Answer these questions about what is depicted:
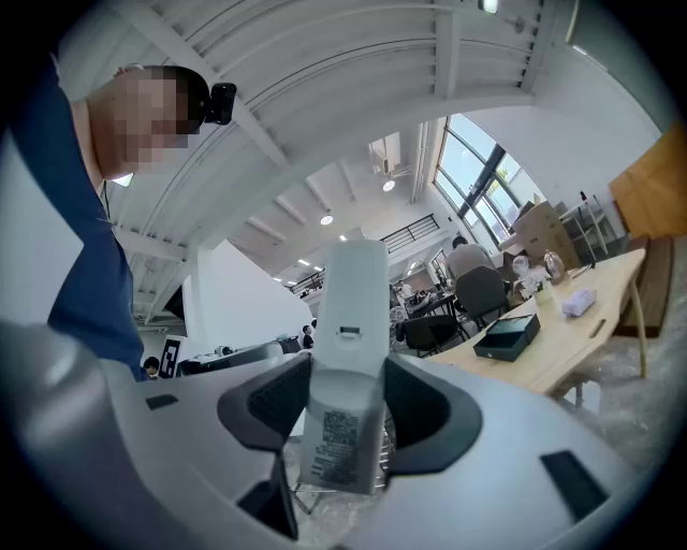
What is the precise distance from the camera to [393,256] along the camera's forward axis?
6.867 metres

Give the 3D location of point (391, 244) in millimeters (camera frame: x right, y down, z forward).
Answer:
(2055, -1474, 7197)

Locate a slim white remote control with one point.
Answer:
(354, 290)

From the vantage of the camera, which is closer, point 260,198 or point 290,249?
point 260,198

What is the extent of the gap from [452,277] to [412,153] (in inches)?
220.95

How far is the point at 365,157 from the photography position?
16.821 ft

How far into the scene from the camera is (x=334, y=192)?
21.505 feet

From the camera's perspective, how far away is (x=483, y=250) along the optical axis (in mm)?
1320

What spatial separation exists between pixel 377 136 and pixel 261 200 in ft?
4.598

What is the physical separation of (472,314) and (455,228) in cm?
562.3

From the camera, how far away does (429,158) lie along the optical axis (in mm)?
4571

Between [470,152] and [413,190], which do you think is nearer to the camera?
[470,152]

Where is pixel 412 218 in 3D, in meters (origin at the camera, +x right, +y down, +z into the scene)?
(3.129, -2.736, 7.101)

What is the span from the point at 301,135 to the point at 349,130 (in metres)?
0.482

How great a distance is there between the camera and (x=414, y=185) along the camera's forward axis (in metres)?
6.039

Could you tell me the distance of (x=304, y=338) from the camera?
4.285 meters

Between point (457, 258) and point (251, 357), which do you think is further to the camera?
point (457, 258)

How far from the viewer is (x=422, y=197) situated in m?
6.845
